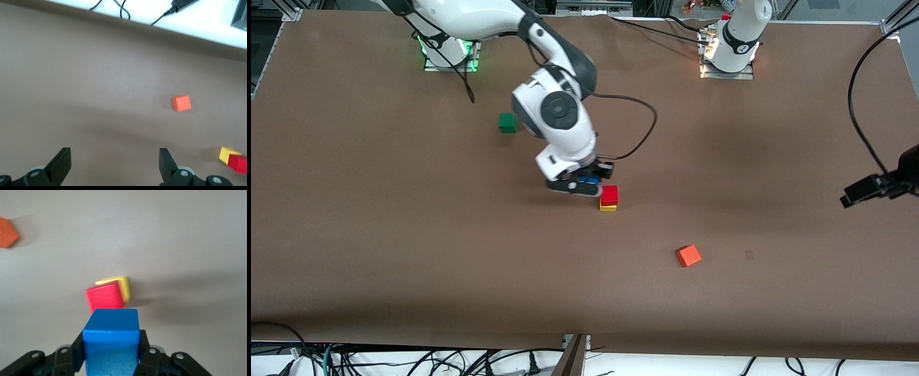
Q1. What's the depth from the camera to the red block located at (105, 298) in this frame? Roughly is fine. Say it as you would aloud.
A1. two hundred thirty-five millimetres

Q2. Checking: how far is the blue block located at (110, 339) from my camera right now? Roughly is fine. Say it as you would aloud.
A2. one hundred twenty-eight millimetres

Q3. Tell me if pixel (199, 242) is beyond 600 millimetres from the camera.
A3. no

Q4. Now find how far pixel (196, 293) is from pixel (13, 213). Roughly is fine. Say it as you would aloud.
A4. four hundred forty-one millimetres

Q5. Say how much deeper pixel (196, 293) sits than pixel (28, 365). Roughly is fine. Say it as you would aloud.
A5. two hundred seven millimetres

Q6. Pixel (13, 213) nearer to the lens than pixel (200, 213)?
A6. no

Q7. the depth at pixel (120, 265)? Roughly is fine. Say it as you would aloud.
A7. three hundred nineteen millimetres

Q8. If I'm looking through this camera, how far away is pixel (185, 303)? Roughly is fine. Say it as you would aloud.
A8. three hundred eleven millimetres

